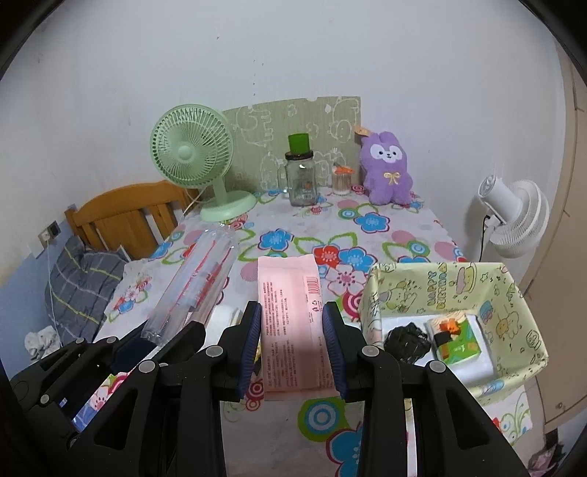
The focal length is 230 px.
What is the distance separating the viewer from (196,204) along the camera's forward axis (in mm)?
724

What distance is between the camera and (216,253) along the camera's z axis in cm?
16.1

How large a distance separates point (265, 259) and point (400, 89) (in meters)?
0.668

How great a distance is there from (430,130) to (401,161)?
0.193 meters

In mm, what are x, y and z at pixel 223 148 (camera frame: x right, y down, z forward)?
(-151, -231, 451)

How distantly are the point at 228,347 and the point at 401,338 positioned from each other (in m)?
0.207

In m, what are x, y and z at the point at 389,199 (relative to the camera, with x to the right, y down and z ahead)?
(0.255, -0.135, 0.539)

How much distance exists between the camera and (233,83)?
514 mm

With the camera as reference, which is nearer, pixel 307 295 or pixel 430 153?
pixel 307 295

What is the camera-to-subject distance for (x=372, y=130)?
56.8 centimetres

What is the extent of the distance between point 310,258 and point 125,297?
444 mm

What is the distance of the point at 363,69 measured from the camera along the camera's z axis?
0.459m

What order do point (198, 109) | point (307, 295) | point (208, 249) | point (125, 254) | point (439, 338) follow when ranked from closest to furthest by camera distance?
point (307, 295)
point (208, 249)
point (439, 338)
point (198, 109)
point (125, 254)

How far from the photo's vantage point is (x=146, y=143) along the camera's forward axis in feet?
2.047

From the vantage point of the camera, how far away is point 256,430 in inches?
7.38

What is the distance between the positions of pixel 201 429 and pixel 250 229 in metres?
0.503

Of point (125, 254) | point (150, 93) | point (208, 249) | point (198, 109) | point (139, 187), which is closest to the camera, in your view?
point (208, 249)

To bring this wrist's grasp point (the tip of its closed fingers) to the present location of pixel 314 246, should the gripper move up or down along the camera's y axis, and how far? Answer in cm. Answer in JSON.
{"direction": "up", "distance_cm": 4.7}

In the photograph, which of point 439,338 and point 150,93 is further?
point 150,93

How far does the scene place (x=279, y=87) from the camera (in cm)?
52.0

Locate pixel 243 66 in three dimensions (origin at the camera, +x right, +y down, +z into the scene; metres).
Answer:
(-0.141, -0.536, 0.479)

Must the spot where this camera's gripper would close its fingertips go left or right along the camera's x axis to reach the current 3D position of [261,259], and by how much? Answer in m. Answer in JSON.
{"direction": "left", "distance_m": 0.021}

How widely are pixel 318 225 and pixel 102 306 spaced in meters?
0.876

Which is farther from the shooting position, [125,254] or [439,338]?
[125,254]

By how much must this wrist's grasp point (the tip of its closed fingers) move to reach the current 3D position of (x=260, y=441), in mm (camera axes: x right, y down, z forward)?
(-35, 166, 47)

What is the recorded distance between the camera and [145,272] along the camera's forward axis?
444 mm

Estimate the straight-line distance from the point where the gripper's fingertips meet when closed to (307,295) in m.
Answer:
0.014
